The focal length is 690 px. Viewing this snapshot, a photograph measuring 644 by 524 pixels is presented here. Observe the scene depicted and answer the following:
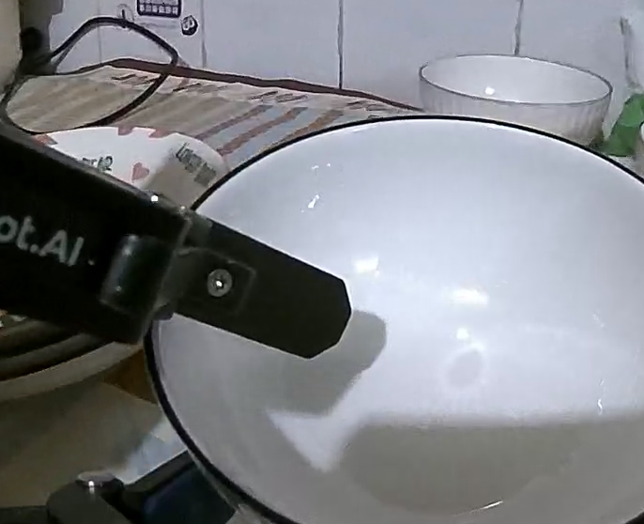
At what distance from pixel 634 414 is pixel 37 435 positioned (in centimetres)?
20.1

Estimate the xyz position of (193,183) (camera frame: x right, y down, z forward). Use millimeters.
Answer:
(-61, -37, 325)

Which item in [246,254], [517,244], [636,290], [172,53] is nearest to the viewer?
[246,254]

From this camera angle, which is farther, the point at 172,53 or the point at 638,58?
the point at 172,53

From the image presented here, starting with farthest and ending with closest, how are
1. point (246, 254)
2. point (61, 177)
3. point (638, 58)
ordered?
point (638, 58), point (246, 254), point (61, 177)

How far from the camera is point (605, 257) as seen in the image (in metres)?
0.148

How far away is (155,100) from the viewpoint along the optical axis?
23.07 inches

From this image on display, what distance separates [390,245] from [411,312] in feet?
0.056

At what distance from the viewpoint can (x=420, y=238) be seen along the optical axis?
169 mm

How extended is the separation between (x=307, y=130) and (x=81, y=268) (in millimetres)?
423

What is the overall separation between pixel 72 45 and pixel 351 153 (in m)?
0.673

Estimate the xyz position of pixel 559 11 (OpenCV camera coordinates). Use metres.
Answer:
(0.165, -0.182, 0.459)

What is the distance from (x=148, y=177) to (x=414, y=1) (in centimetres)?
27.7

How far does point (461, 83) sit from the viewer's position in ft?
1.465

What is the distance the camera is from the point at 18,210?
0.244ft

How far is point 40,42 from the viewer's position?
751mm

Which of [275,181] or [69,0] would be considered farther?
[69,0]

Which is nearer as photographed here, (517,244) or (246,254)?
(246,254)

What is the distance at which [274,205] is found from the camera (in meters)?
0.157

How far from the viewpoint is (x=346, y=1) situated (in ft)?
1.783

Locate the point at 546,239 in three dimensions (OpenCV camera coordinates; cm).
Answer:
(5.3, -0.5, 15.8)

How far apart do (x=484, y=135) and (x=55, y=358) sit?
6.00 inches

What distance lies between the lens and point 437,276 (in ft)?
0.552
